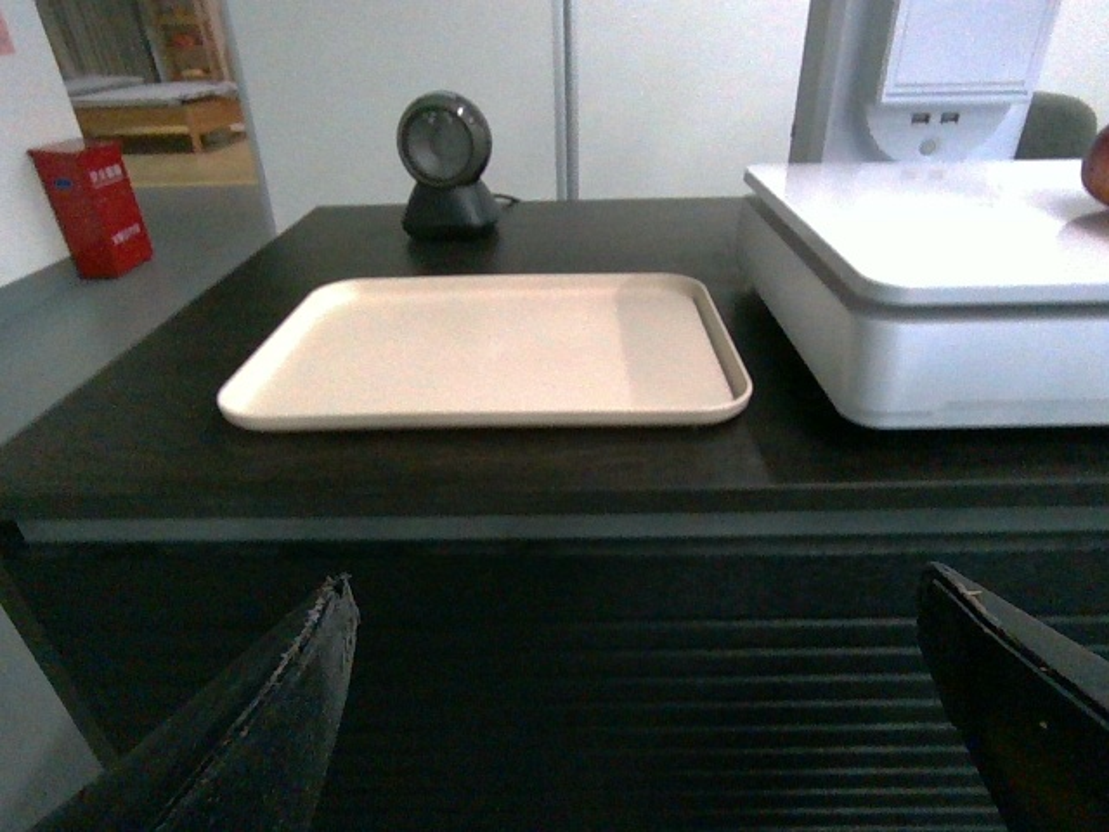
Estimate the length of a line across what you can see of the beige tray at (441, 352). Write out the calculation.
Physical span ≈ 30.4 cm
Endpoints: (251, 355), (733, 348)
Span in the image = √((733 − 251)² + (355 − 348)²) = 482 px
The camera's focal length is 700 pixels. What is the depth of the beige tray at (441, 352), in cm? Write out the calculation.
Depth = focal length × physical span / span in the image = 700 × 30.4 / 482 = 44.1 cm
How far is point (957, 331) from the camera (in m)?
0.313
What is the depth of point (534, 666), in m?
0.373
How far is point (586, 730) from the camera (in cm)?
39.7
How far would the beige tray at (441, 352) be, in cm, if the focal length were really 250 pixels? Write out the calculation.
Depth = focal length × physical span / span in the image = 250 × 30.4 / 482 = 15.8 cm
